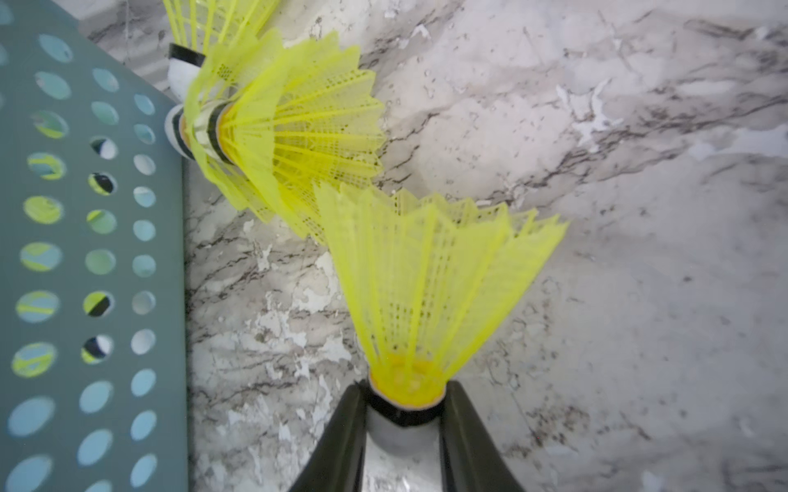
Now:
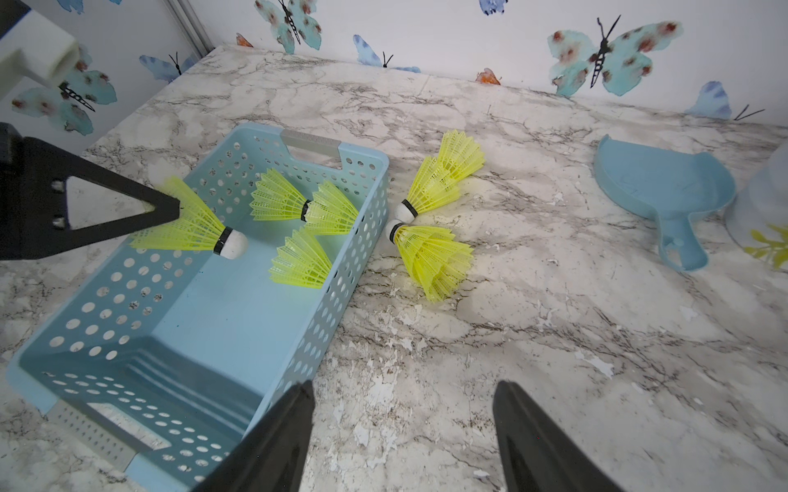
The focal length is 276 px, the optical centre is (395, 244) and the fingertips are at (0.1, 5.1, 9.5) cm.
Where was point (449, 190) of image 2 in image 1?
out of view
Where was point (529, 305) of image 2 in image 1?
[544, 112]
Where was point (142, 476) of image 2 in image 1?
out of view
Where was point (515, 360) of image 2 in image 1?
[569, 247]
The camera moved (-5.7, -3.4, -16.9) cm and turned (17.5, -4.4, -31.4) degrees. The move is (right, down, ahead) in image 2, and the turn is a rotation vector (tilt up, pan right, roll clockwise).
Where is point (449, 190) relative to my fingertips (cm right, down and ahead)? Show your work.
In image 1: out of view, so can't triangulate
Depth ≈ 32.3 cm
Right of the camera ≈ 6.3 cm
Down from the camera ≈ -5.8 cm
From the fingertips = (right, down, depth) − fingertips = (6.3, -5.8, 32.3) − (0.1, 5.1, 9.5) = (6.2, -10.9, 22.8) cm
Would the fingertips close on that exact spot? no
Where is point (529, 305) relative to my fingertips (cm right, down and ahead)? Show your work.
In image 1: (544, 112)
Lens distortion: small
With the camera's turn undone = (544, 112) rotated by (-17.5, 4.4, 31.4) degrees = (589, 296)
Disparity in x = 589 − 529 = 60 px
Pixels from centre = 589 − 395 = 194 px
Depth = (focal length × move right − pixels from centre × move ahead) ÷ disparity = (276 × (-5.7) − 194 × (-16.9)) ÷ 60 = (-1573.2 − (-3278.6)) ÷ 60 = 1705.4 ÷ 60 = 28.4 cm
Right of the camera ≈ 13.8 cm
Down from the camera ≈ 5.9 cm
From the fingertips = (right, down, depth) − fingertips = (13.8, 5.9, 28.4) − (0.1, 5.1, 9.5) = (13.7, 0.8, 18.9) cm
Would the fingertips close on that exact spot? no
